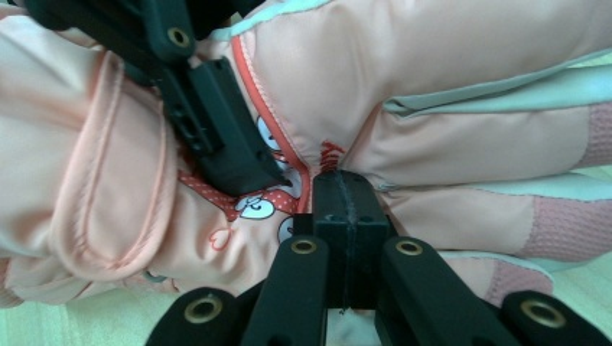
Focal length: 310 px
Query: From the camera, how far is the surface at <461, 326>? Answer in millimeters.
Result: 49 millimetres or so.
Query: From the camera, how far is the surface at <220, 303>? Answer in millimeters.
Result: 57 millimetres or so.
Query: From the camera, how far is the surface at <293, 313>? Answer in millimeters.
Result: 51 millimetres or so.
Query: From the camera, how far is the surface at <365, 284>? Answer in millimeters.
Result: 80 millimetres or so.
Query: From the camera, how far is the surface at <347, 273>? Answer in millimeters.
Result: 79 millimetres or so.
Query: From the camera, how far is the surface at <324, 231>? Answer in millimeters.
Result: 77 millimetres or so.
Query: How far back from the lens is the surface at <287, 49>? Answer in millimeters.
Result: About 102 millimetres from the camera.
